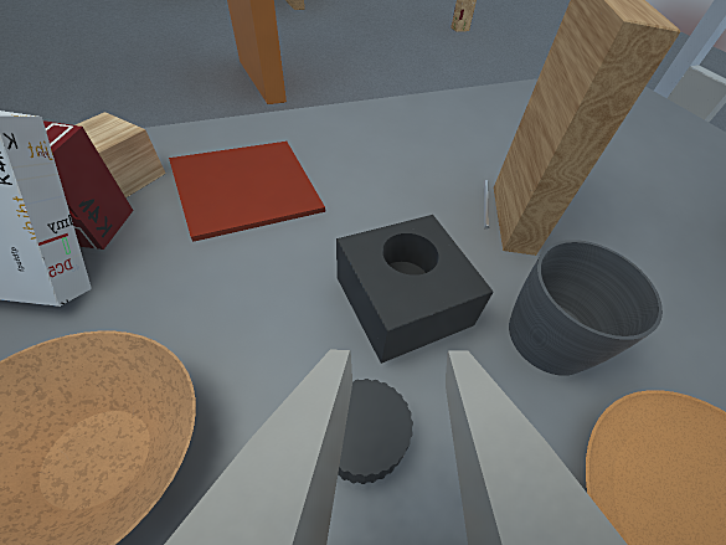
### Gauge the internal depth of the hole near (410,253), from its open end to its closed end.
2.8 cm

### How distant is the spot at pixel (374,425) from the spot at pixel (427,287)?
8.5 cm

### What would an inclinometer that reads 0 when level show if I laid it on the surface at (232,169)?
0°

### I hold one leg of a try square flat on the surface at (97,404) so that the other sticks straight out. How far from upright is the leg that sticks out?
44°

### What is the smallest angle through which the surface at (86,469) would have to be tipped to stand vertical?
90°

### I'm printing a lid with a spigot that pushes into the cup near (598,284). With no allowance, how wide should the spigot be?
6.9 cm

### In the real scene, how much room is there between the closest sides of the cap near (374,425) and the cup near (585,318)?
9.0 cm

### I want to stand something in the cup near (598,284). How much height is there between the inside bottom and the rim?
5.7 cm

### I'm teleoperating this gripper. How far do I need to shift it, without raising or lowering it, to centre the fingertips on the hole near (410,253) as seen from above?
10.6 cm

